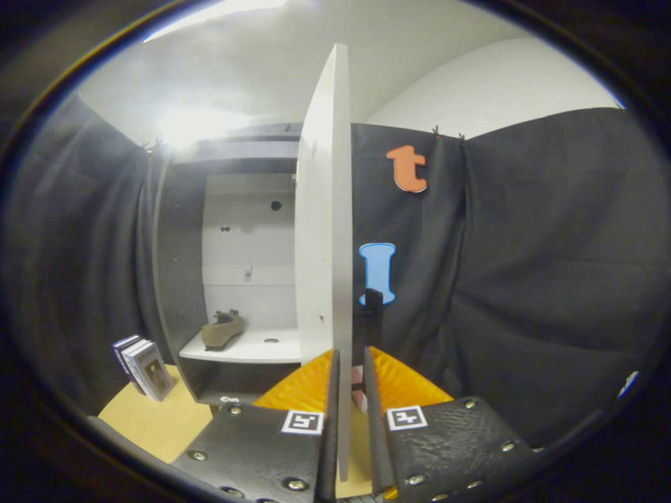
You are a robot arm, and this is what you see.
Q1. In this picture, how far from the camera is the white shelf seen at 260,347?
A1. 0.53 m.

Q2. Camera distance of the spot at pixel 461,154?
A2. Maybe 0.98 m.

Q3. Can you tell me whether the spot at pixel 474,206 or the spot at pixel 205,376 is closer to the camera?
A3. Looks like the spot at pixel 205,376.

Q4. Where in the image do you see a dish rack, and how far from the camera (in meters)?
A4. No dish rack in view, so I can't say.

